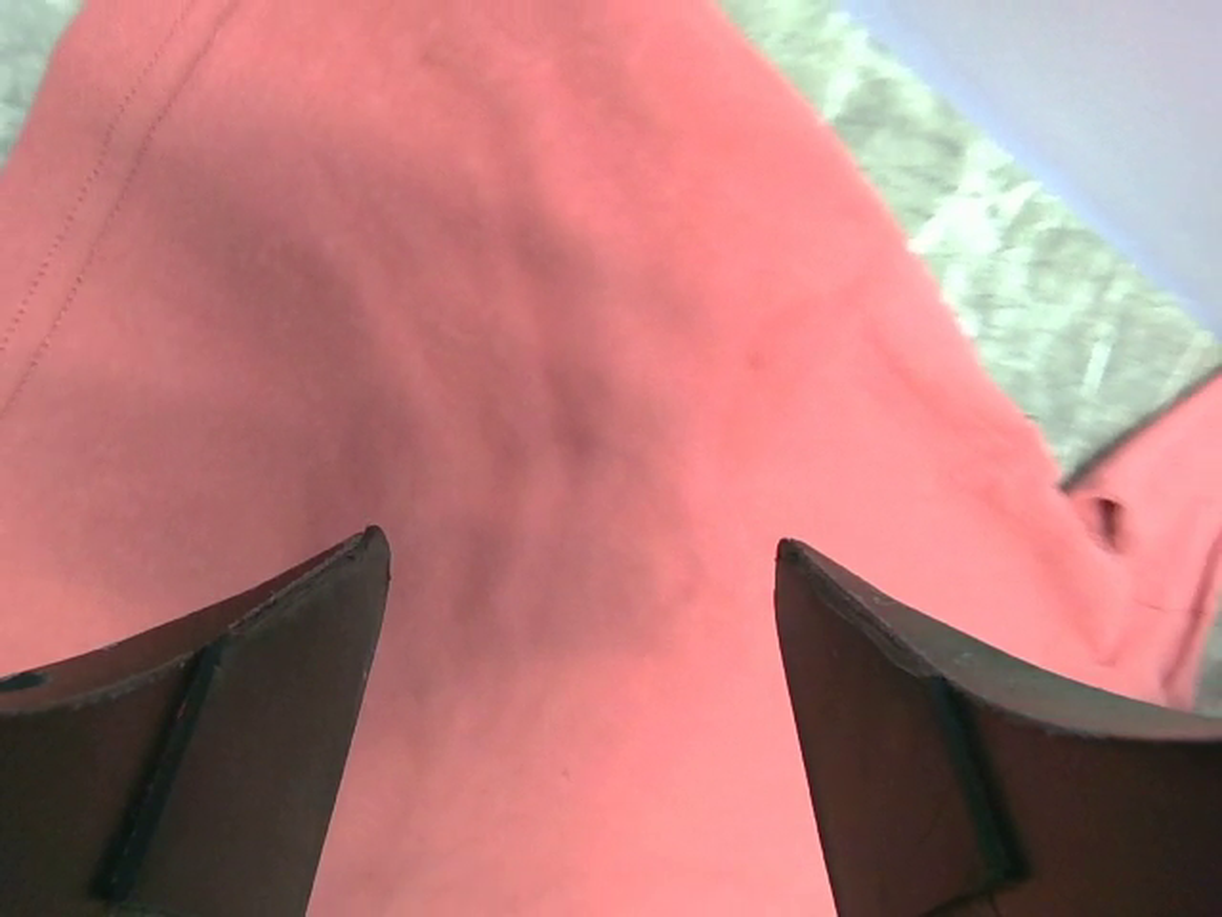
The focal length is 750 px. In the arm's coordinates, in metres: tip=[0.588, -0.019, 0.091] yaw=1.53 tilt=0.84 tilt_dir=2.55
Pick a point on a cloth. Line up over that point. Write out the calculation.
Cloth: at (527, 287)
Where the gripper would land: (464, 484)
Error right in the picture ≈ 0.018 m
Error up in the picture ≈ 0.054 m
Picture right, in the arm's axes = (cos(yaw), sin(yaw)) = (cos(1.53), sin(1.53)) = (0.041, 0.999)
Picture up, in the arm's axes = (-sin(yaw), cos(yaw)) = (-0.999, 0.041)
Move = error right × picture right + error up × picture up = 0.018 × (0.041, 0.999) + 0.054 × (-0.999, 0.041) = (-0.053, 0.020) m
New position = tip + move = (0.588, -0.019) + (-0.053, 0.020) = (0.535, 0.001) m
Length of the move = √((-0.053)² + 0.020²) = 0.057 m
Lined up already (within 0.02 m)? 0.057 ≥ 0.02, so no
